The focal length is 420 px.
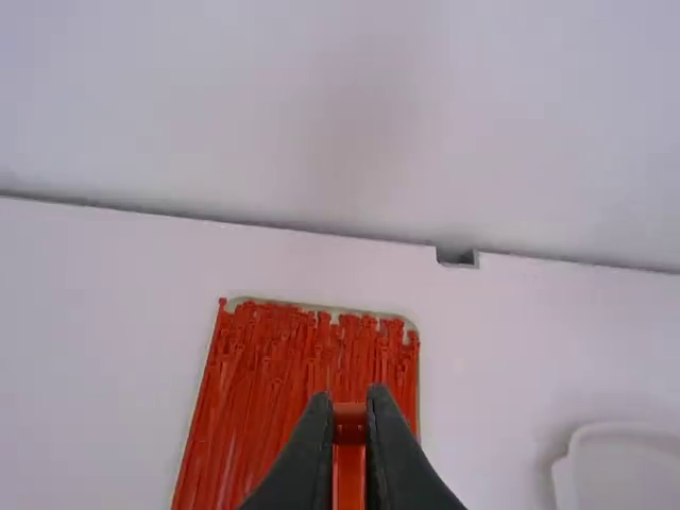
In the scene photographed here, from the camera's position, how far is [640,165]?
1.640 ft

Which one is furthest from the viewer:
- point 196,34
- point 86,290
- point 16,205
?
point 16,205

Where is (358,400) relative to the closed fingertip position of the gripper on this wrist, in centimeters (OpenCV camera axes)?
(1.1, 13.4, 40.0)

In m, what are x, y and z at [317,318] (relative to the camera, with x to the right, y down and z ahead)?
(-0.042, 0.078, 0.547)

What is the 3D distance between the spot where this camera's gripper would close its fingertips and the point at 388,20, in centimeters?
38.1

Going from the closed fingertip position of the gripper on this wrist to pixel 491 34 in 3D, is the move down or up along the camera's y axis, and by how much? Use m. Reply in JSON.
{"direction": "up", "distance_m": 0.242}

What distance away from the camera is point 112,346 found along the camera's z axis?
0.502 metres

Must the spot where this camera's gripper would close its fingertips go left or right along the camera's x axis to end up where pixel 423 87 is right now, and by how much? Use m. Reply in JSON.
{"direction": "right", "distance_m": 0.077}

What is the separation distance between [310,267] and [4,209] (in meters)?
0.439

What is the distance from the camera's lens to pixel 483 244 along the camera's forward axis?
66.0cm

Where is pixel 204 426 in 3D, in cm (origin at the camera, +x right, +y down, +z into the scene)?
(-16.2, 18.8, 46.2)

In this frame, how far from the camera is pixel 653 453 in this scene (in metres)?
0.511

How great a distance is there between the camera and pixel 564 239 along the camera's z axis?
63.5cm

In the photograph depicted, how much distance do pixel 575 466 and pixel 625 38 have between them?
0.467 meters

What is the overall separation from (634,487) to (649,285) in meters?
0.311

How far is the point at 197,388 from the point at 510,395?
391mm

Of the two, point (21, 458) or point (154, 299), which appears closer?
point (21, 458)

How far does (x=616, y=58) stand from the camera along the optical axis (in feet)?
1.285

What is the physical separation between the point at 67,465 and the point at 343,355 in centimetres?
31.9

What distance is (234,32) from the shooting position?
39.6 centimetres

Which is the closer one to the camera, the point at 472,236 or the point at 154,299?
the point at 154,299

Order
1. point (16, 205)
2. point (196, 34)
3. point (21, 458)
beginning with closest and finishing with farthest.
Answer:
point (196, 34)
point (21, 458)
point (16, 205)

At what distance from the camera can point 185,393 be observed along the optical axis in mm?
485

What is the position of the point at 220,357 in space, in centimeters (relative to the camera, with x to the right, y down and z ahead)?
(-15.5, 11.9, 49.9)

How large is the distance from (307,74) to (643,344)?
58.8cm

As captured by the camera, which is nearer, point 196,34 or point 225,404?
point 196,34

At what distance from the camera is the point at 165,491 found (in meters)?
0.432
